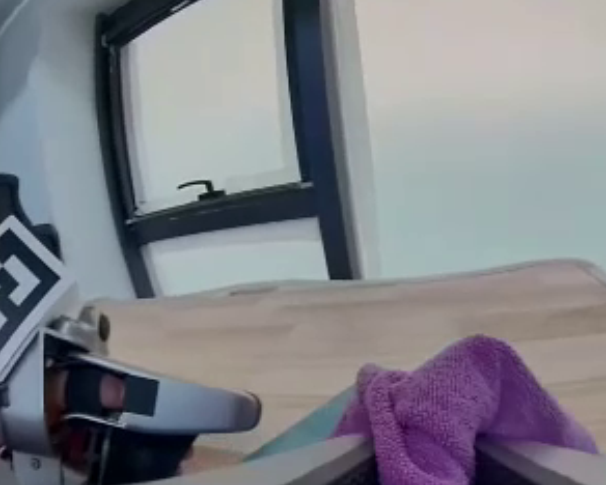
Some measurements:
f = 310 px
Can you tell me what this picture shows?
A gripper holds a bunched purple cloth over a light wooden surface, with a dark-framed window behind it and another metal device with a black and white marker on the left.

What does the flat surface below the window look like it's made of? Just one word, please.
Wood

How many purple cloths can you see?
There is one purple cloth.

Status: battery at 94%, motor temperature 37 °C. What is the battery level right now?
The battery is at 94%.

need distance the surface at column 555, row 115 to the point @ column 432, row 457
Answer in cm. A rough figure will do. Leave out the unit.
96

Please report the distance between the lens and the point @ column 432, row 457. Answer in cm. A rough figure will do. Leave out the unit.
7

